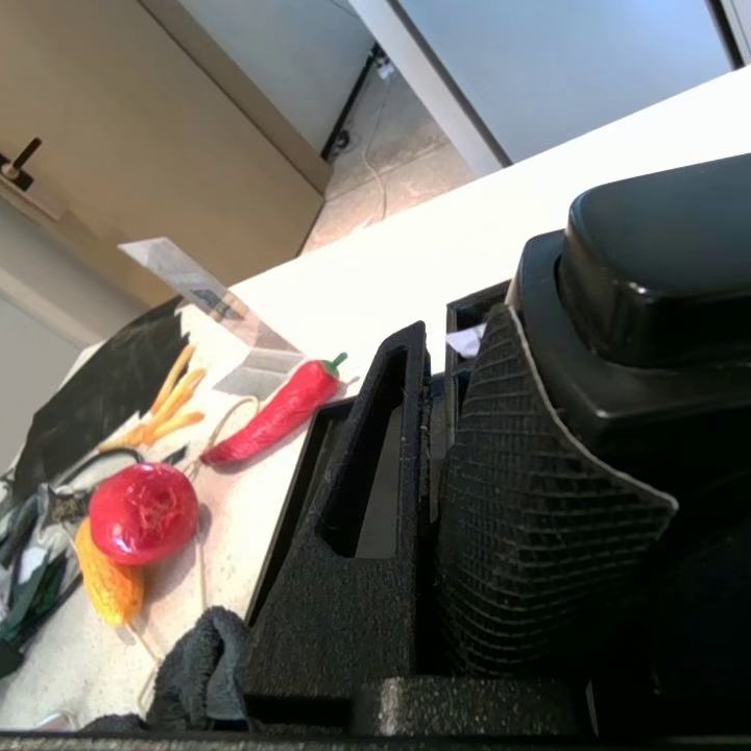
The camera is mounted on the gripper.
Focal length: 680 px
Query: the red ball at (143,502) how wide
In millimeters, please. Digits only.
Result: 78
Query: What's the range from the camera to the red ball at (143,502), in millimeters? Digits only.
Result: 501
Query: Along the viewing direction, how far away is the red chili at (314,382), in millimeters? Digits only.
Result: 525
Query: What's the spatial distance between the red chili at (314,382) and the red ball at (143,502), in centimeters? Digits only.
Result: 15.5
